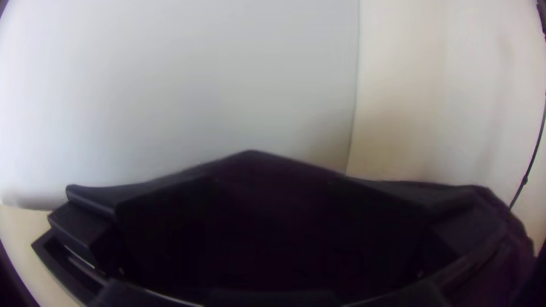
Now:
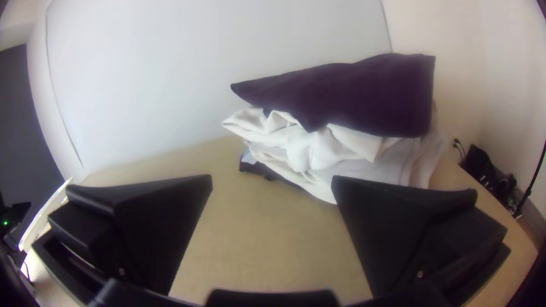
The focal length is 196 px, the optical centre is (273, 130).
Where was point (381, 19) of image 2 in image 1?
[355, 51]
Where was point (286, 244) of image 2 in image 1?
out of view
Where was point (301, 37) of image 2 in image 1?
[244, 58]
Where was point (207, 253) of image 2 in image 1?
out of view
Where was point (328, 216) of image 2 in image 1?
out of view
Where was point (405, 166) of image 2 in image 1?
out of view
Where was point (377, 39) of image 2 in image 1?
[343, 76]
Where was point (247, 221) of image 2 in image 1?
out of view
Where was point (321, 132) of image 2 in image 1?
out of view
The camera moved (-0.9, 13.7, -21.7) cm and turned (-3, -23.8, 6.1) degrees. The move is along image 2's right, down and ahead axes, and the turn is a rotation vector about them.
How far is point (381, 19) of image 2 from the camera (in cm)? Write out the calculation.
Match in image 1: (355, 51)
Lens distortion: too large to triangulate
Depth by eye ≈ 60.8 cm
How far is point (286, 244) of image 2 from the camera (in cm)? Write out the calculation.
Match in image 1: out of view, so can't triangulate
Depth by eye ≈ 20.1 cm
